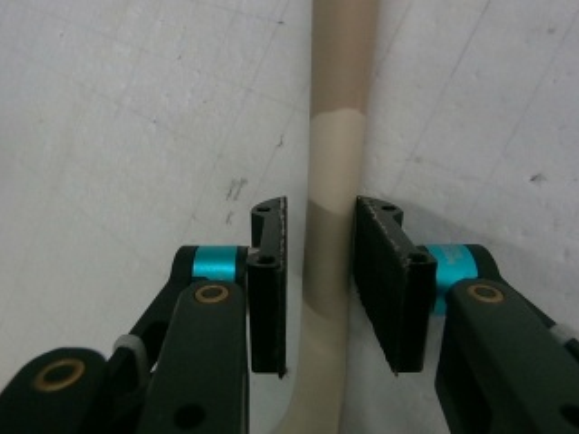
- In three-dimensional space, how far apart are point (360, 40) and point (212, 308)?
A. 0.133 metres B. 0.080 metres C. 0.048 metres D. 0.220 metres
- B
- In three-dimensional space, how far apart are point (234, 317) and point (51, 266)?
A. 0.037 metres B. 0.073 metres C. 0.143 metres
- C
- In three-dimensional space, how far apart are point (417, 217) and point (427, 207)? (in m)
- 0.004 metres.
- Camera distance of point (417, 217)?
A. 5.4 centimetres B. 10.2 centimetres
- B
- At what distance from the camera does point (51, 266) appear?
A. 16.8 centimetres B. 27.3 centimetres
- A
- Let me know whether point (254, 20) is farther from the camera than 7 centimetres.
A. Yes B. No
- A
